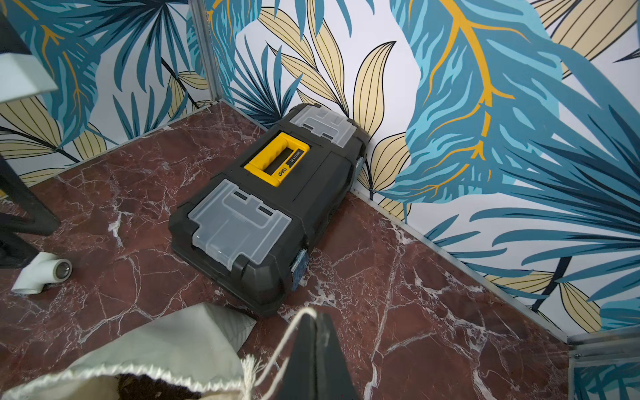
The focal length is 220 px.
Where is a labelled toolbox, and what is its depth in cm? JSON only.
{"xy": [247, 229], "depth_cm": 32.5}
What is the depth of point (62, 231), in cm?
46.8
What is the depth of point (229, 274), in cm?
31.7
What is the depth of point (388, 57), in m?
0.431
